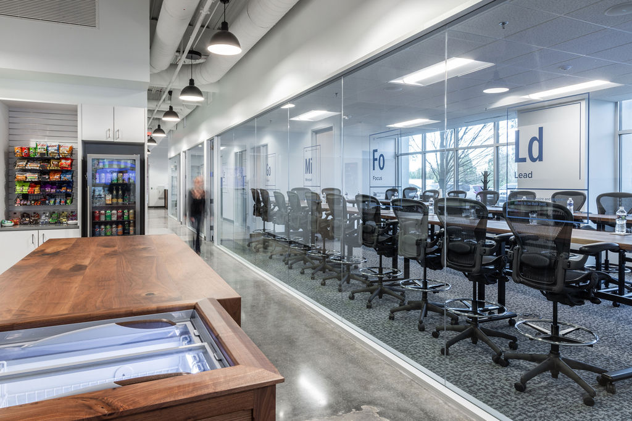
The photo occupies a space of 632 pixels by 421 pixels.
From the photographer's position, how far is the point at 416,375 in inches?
117

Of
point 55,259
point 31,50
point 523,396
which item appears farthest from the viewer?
point 31,50

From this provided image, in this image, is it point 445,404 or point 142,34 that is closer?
point 445,404

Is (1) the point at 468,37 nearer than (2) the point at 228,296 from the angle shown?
No

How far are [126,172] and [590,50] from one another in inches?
221

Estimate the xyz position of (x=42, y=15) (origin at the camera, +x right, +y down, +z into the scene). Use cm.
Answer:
(-342, -244, 523)

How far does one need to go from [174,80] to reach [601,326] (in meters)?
8.00

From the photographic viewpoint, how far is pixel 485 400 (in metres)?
2.55

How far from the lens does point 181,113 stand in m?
11.9

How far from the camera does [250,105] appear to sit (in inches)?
261

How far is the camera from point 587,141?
2.22 m

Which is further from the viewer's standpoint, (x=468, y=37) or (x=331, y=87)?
(x=331, y=87)

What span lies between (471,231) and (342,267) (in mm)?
1645

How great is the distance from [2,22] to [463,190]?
224 inches

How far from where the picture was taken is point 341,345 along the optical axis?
3.60m

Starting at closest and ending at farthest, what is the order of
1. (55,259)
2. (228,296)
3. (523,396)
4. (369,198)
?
(228,296)
(55,259)
(523,396)
(369,198)

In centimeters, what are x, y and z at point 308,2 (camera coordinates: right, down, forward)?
(-9, -233, 468)

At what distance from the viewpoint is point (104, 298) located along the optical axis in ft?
4.70

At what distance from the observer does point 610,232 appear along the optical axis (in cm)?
241

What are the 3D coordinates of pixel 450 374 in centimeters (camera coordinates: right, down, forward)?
(92, 112, 286)

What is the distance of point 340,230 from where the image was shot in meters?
4.44

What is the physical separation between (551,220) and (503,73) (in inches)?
36.5

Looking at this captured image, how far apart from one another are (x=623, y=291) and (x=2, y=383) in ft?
12.3
